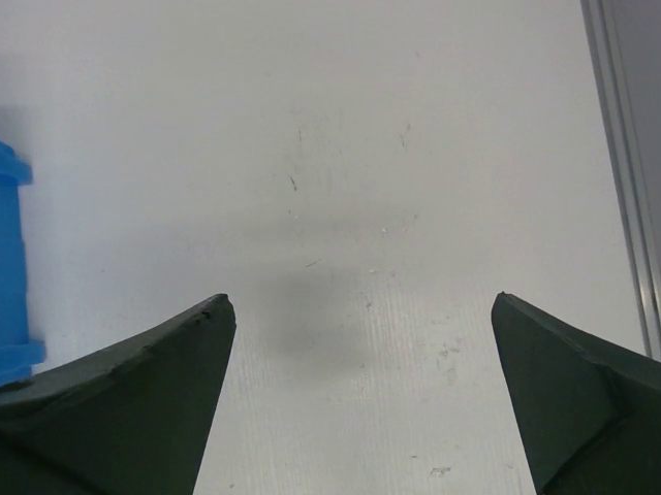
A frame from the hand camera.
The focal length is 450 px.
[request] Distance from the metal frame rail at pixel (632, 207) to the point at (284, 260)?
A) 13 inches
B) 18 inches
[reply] A)
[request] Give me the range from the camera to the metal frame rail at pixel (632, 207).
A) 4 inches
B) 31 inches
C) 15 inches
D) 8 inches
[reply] C)
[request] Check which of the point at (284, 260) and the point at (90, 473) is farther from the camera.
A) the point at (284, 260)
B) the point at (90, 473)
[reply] A)
